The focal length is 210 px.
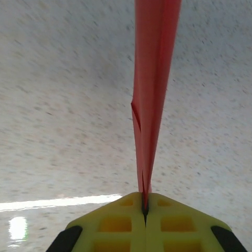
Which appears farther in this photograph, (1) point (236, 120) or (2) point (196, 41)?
(1) point (236, 120)

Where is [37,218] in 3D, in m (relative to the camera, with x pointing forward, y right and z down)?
(0.227, -0.095, 0.099)

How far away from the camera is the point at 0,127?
21.1 centimetres

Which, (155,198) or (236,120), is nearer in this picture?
(155,198)

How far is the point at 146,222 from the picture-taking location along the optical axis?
64mm

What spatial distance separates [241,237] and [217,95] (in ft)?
0.715

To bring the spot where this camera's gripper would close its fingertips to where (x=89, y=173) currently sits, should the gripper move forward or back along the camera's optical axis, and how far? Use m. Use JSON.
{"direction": "forward", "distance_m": 0.142}

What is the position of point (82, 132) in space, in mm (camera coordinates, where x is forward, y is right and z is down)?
(228, -47, 7)

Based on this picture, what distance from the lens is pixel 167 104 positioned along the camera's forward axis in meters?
0.245

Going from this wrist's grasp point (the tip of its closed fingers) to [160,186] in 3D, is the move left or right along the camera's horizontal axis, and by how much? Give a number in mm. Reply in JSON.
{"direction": "right", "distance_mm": 34}

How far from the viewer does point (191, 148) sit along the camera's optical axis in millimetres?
258

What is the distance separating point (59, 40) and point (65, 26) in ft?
0.051

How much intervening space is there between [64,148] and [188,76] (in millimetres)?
167

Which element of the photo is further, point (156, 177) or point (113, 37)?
point (156, 177)

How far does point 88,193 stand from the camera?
23.7 cm

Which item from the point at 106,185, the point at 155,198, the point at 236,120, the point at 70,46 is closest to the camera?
the point at 155,198

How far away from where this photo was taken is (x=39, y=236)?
0.754 ft

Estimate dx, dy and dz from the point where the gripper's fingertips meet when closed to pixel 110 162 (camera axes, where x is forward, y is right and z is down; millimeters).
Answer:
(146, -27, 6)

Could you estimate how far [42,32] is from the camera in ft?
0.688

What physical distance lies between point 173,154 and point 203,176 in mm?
56

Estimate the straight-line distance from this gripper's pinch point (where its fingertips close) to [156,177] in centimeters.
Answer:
16.5

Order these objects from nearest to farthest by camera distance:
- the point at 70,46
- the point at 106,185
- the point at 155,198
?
1. the point at 155,198
2. the point at 70,46
3. the point at 106,185

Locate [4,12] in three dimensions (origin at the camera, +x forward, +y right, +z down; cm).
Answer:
(20.2, -11.3, -10.6)

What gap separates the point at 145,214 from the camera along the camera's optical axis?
0.227ft

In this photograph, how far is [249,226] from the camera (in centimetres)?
29.2

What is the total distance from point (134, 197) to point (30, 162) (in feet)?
0.561
